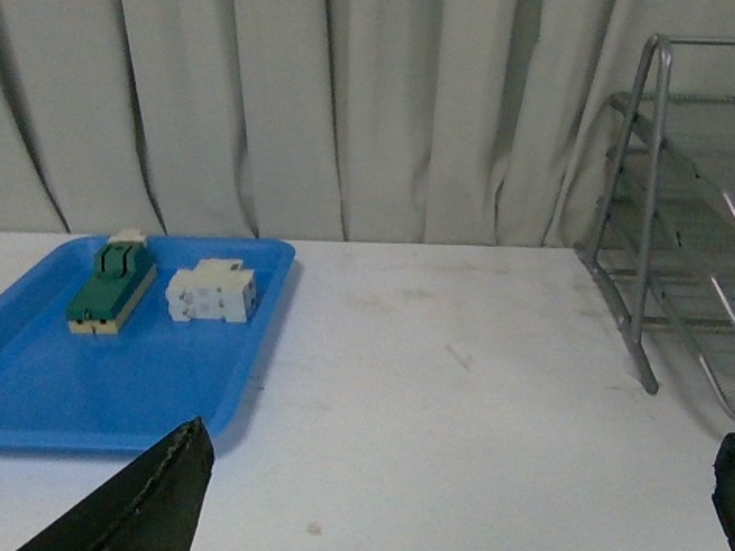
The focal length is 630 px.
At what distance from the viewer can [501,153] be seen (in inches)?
27.77

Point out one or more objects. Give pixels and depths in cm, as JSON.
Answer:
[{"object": "green-and-cream switch", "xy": [110, 286], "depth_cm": 62.2}, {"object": "white block", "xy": [213, 292], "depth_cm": 60.8}]

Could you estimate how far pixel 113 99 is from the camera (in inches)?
27.37

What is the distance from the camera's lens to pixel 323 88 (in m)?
0.671

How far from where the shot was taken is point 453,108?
2.173ft

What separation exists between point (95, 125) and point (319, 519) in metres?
0.524

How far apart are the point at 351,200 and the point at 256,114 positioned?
0.145 metres

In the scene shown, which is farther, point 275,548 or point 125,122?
point 125,122

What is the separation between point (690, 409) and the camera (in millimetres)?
495

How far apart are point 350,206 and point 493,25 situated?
0.260 meters

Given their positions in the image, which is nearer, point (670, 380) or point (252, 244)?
point (670, 380)

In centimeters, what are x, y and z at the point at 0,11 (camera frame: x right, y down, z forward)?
(-37.7, -27.1, 66.5)

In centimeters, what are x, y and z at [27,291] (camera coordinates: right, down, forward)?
(-33.5, 1.6, 62.8)

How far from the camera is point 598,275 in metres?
0.682

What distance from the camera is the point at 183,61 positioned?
67.0 cm

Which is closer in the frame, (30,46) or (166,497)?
(166,497)

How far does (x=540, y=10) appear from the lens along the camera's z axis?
2.037 ft

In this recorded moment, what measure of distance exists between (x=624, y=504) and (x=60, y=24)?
68.7 cm
